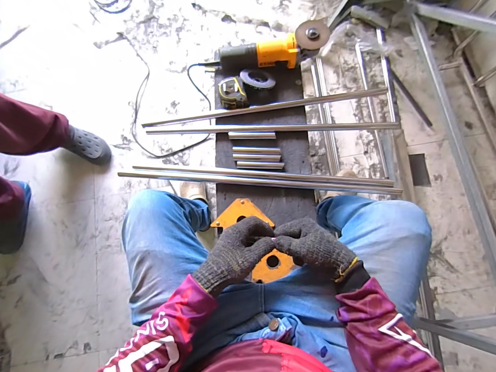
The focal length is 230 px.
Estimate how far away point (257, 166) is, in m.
0.599
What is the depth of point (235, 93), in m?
0.611
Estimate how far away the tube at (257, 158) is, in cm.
60.2
